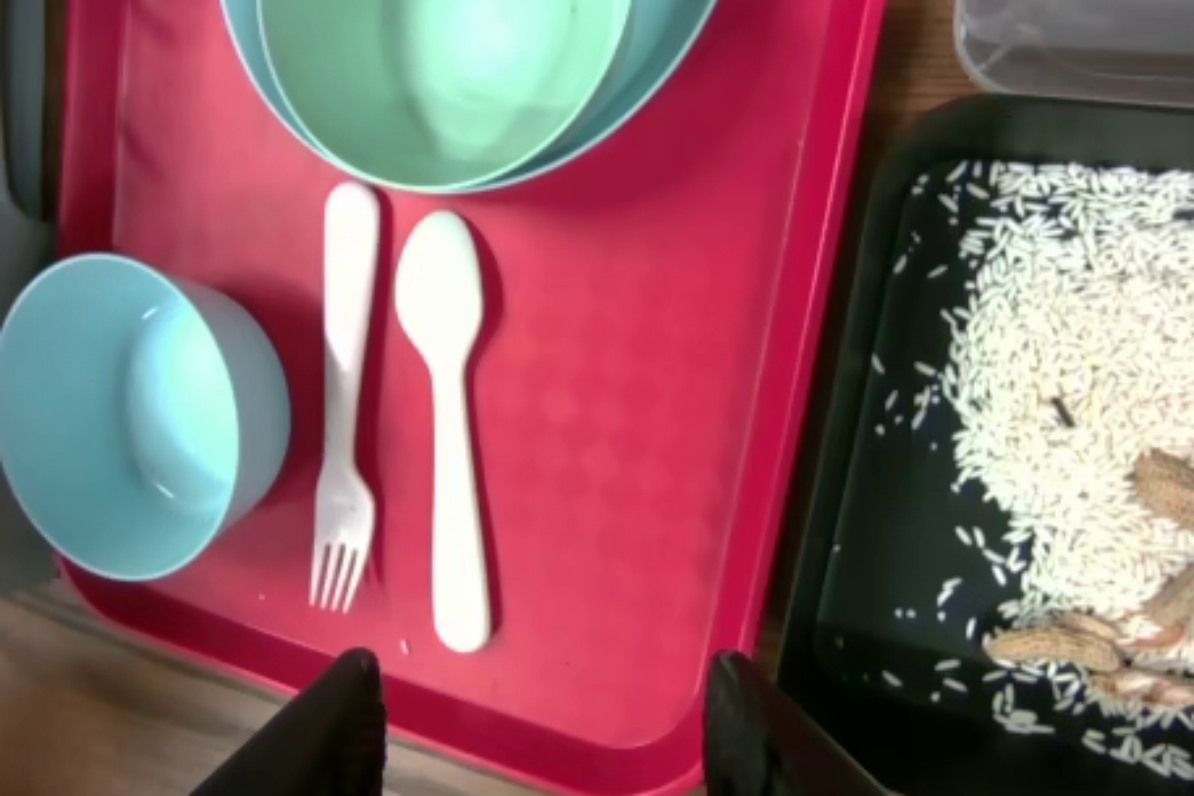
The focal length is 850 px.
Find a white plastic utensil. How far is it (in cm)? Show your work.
Pixel: (435, 289)
Edge pixels: (437, 213), (448, 645)
Size in the image = √((448 − 437)² + (645 − 213)²) = 432 px
Physical size ≈ 15.6 cm
Distance = focal length × physical size / size in the image = 850 × 15.6 / 432 = 30.7 cm
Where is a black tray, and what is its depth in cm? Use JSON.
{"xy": [1040, 786], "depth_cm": 24.1}
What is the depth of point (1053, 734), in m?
0.250
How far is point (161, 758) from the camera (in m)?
0.383
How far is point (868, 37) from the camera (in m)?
0.234
